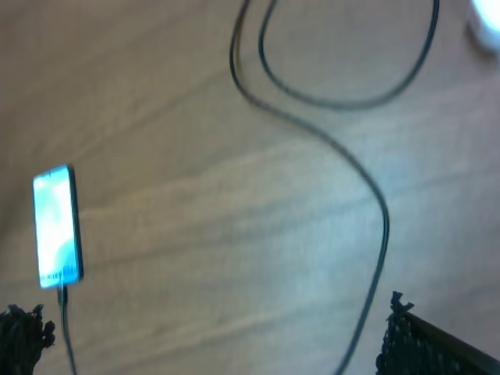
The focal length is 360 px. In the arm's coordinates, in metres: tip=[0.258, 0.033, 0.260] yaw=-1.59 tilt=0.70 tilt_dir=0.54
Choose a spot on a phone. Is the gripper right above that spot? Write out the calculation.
Phone: pixel (59, 250)
Going straight down, the gripper lands at: (331, 274)
Gap right in the picture ≈ -0.351 m
Gap up in the picture ≈ 0.019 m
Picture right, in the arm's axes = (cos(yaw), sin(yaw)) = (cos(-1.59), sin(-1.59)) = (-0.019, -1.000)
Picture up, in the arm's axes = (-sin(yaw), cos(yaw)) = (1.000, -0.019)
Move = gap right * picture right + gap up * picture up = -0.351 * (-0.019, -1.000) + 0.019 * (1.000, -0.019) = (0.026, 0.351) m
New position = tip + move = (0.258, 0.033) + (0.026, 0.351) = (0.284, 0.384) m
Distance to move = sqrt(0.026^2 + 0.351^2) = 0.352 m
Lined up (within 0.02 m)? 0.352 >= 0.02, so no
